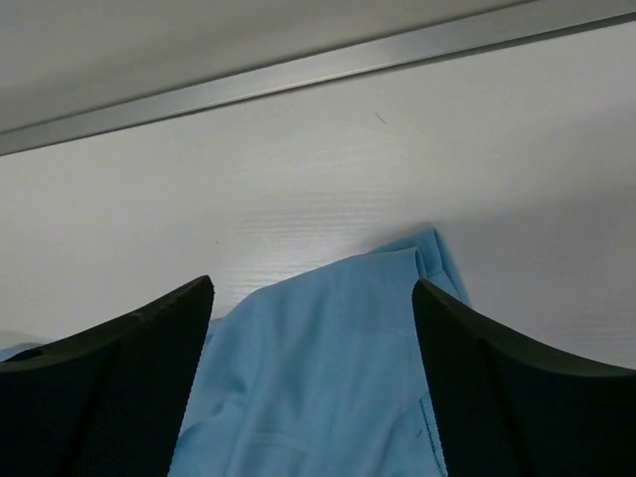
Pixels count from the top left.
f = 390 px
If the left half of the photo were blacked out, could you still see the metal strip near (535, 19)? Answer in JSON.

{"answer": "yes"}

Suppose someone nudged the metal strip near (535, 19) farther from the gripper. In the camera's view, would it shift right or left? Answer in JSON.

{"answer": "right"}

